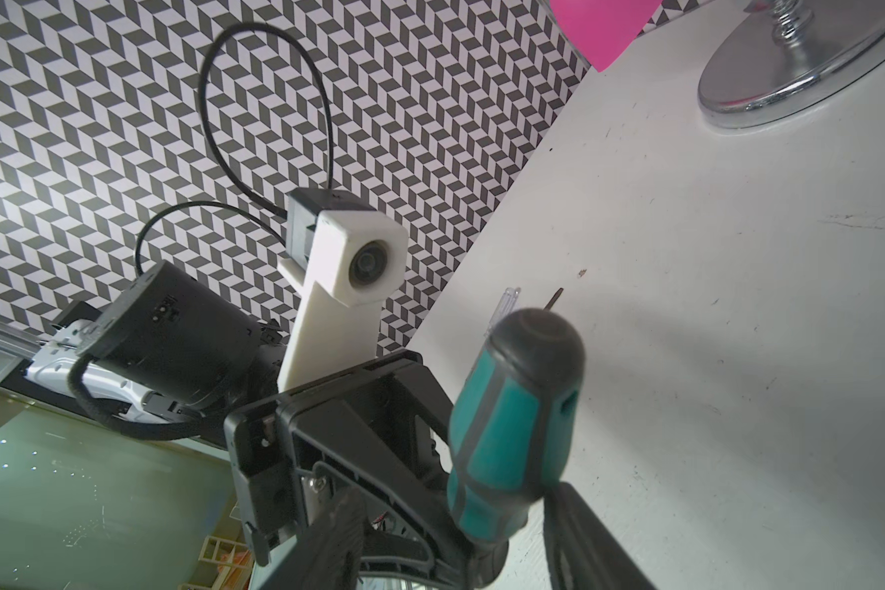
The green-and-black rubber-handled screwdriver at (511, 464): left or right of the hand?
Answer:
right
